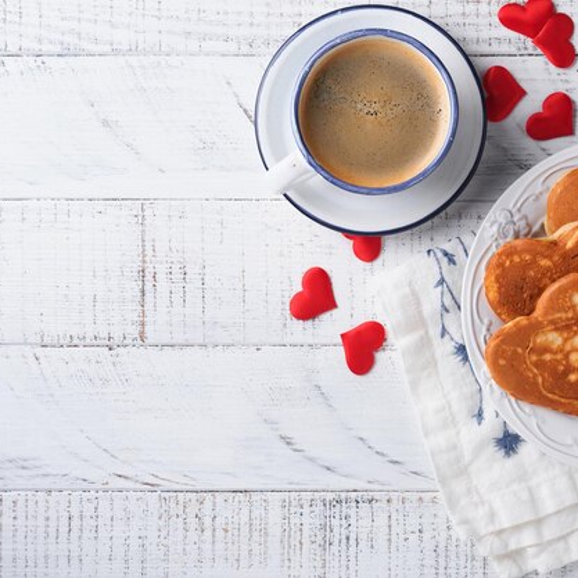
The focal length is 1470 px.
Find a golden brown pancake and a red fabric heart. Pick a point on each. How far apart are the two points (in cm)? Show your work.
Golden brown pancake: at (560, 261), depth ≈ 92.8 cm
Red fabric heart: at (501, 93), depth ≈ 99.5 cm
Difference across the image ≈ 11.9 cm
Depth difference = 99.5 - 92.8 = 6.7 cm
Total distance = √(difference across the image² + depth difference²) = √(11.9² + 6.7²) = 13.7 cm
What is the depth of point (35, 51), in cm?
102.1
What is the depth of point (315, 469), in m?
1.026
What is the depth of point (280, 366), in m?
1.024
